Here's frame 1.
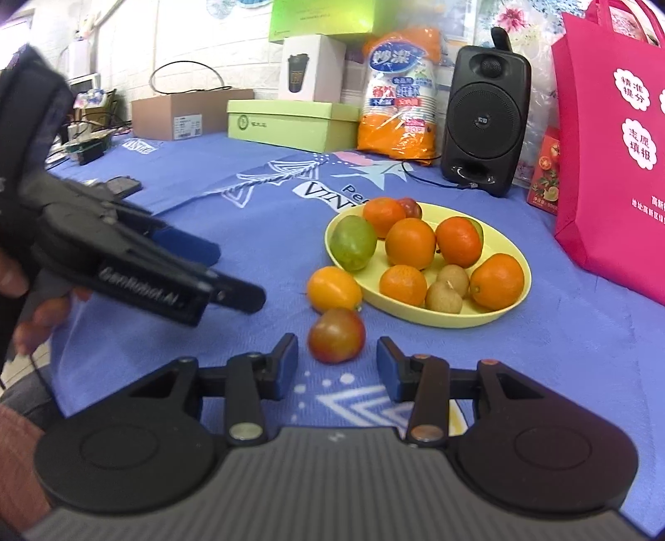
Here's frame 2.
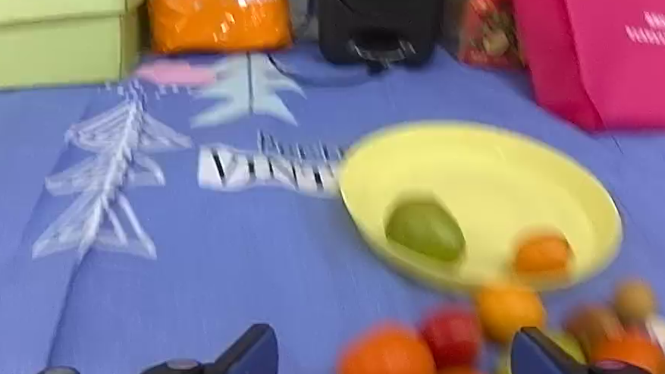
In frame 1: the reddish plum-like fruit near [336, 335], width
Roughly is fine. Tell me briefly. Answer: About 3 centimeters across.
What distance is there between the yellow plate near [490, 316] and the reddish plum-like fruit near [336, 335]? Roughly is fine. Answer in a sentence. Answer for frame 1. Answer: My estimate is 11 centimeters.
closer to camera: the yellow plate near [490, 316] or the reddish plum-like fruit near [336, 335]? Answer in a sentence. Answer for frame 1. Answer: That's the reddish plum-like fruit.
